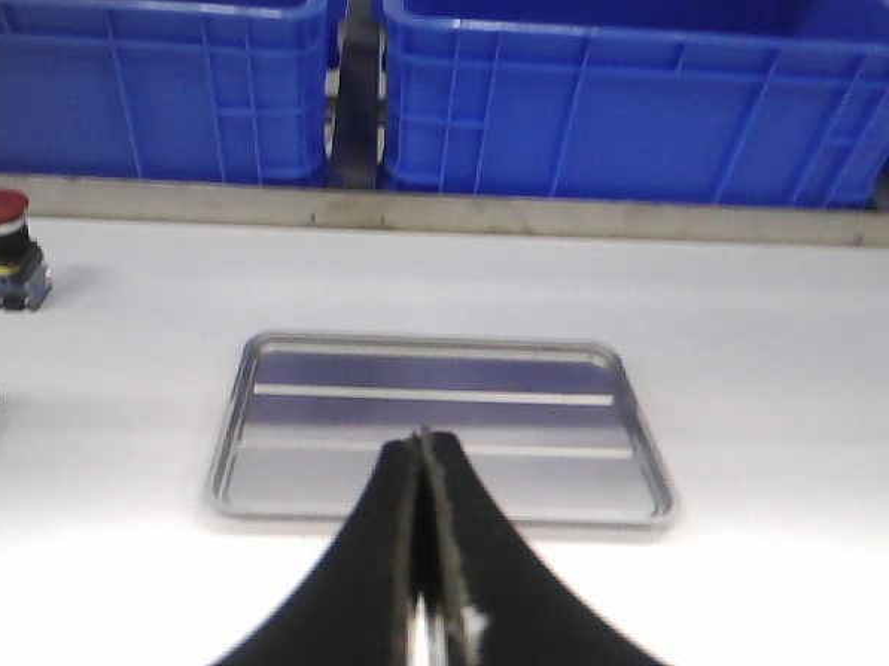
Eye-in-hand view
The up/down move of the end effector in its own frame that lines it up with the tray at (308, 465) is 15.0 cm down.
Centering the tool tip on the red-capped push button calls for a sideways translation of 25.8 cm left.
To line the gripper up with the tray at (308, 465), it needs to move 5.7 cm left.
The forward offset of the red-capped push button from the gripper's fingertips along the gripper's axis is 34.3 cm.
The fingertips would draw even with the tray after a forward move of 23.1 cm.
